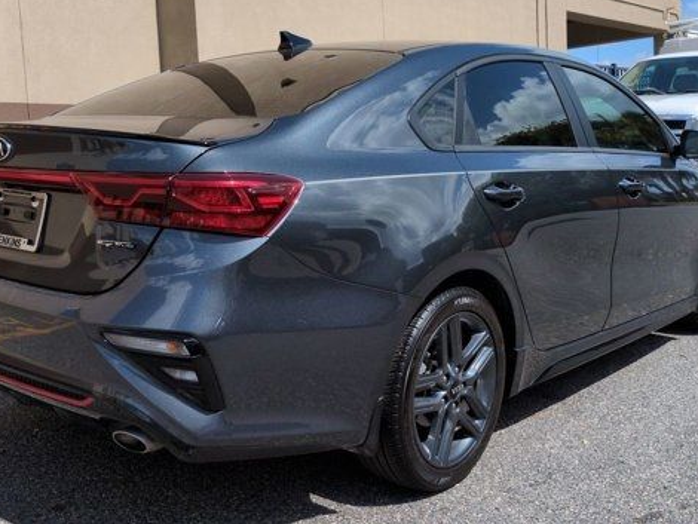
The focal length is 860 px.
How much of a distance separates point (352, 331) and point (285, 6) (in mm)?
6975

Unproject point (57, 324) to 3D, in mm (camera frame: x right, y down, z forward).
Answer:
(-874, 187, 2552)

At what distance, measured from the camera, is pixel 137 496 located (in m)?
3.11

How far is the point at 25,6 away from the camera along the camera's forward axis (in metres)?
6.97

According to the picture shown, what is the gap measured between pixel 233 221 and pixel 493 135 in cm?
141

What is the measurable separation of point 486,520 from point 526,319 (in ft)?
2.74

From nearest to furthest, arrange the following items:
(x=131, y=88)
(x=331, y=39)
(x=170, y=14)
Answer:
(x=131, y=88) → (x=170, y=14) → (x=331, y=39)

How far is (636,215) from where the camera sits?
418 cm

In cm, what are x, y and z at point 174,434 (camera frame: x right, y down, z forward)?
(-49, 49, 242)

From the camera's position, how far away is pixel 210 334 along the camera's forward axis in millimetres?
2398

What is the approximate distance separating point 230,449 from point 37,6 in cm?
574

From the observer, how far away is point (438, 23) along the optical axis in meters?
11.4

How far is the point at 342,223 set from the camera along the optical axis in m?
2.66

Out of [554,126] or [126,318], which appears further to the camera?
[554,126]

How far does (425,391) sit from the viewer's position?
308 centimetres

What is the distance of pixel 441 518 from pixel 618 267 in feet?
5.39

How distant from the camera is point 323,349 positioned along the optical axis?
8.62 feet

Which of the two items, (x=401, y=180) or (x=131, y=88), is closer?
(x=401, y=180)

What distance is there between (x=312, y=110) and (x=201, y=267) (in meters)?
0.71

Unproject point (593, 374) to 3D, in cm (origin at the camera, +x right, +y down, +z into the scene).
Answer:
(131, 61, 470)

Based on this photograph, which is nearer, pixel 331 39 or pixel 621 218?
pixel 621 218

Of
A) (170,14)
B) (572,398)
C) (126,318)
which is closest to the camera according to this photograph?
(126,318)

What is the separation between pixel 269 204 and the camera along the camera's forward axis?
2.51m
